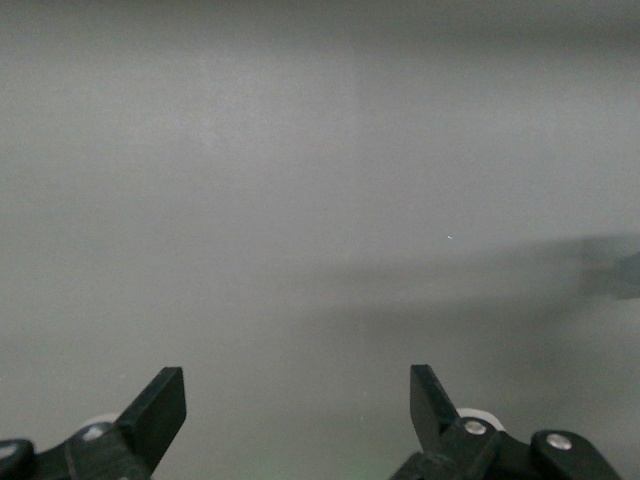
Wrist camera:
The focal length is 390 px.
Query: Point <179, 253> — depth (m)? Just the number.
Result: 0.572
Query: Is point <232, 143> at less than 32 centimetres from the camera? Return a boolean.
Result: false
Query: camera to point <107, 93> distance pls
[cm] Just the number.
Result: 52.9
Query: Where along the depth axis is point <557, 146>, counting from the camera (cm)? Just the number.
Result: 56.7
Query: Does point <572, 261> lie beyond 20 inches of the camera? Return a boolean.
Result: true
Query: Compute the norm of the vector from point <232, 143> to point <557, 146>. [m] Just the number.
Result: 0.474
